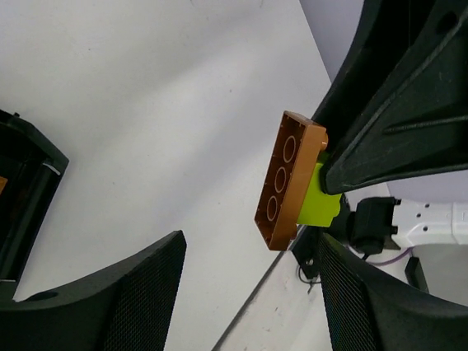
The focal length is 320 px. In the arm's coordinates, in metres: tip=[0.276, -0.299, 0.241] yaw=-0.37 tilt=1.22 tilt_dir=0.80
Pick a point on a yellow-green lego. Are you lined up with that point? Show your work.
Yellow-green lego: at (321, 206)
Spot straight below the gripper: (82, 243)
Error right in the picture ≈ 0.022 m
Error up in the picture ≈ 0.015 m
Picture right, in the arm's axes = (cos(yaw), sin(yaw)) = (cos(-0.37), sin(-0.37)) = (0.932, -0.362)
Picture up, in the arm's axes = (-sin(yaw), cos(yaw)) = (0.362, 0.932)
Move = error right * picture right + error up * picture up = 0.022 * (0.932, -0.362) + 0.015 * (0.362, 0.932) = (0.026, 0.006) m
New position = tip + move = (0.276, -0.299) + (0.026, 0.006) = (0.302, -0.293) m
Length of the move = sqrt(0.026^2 + 0.006^2) = 0.027 m
Lined up (within 0.02 m)? 0.027 >= 0.02, so no
